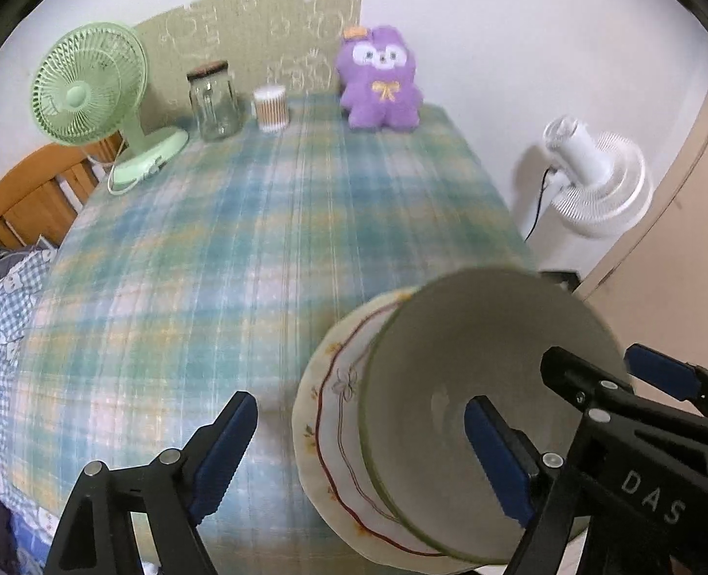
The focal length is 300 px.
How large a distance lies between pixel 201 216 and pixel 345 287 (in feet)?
0.69

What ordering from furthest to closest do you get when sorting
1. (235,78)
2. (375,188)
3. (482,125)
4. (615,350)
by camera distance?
(482,125)
(235,78)
(375,188)
(615,350)

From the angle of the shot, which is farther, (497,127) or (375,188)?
(497,127)

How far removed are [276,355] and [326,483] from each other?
118 mm

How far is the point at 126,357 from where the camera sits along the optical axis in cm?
22.8

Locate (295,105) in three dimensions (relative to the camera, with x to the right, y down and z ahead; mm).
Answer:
(-114, -356, 498)

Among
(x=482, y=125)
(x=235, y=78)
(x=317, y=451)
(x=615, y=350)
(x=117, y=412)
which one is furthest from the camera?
(x=482, y=125)

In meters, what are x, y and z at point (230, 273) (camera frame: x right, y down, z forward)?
(-0.124, -0.016, 0.283)

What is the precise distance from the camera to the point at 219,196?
13.87 inches

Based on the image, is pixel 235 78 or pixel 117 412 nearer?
pixel 117 412

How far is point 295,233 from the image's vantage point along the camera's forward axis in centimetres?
31.1

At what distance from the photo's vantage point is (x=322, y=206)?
336 millimetres

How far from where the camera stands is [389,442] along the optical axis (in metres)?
0.10

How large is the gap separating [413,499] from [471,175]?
0.41 meters

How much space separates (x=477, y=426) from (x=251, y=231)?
29.3cm

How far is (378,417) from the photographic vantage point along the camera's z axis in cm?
9.9

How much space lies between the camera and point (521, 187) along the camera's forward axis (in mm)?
732

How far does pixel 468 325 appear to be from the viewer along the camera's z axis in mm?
133

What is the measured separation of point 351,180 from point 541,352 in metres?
0.31

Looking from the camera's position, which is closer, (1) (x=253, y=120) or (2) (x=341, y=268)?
(2) (x=341, y=268)

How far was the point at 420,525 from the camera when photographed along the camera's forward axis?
74mm

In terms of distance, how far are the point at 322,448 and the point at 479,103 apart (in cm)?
69.6

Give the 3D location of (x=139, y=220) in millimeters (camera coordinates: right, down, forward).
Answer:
(-302, -102, 336)
